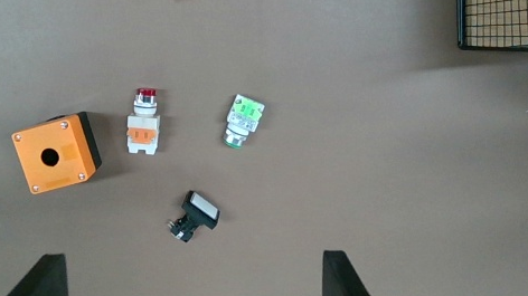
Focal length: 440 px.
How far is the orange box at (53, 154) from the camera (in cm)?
51.0
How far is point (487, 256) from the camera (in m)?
0.592
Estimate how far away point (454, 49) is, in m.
0.553
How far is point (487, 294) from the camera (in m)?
0.600
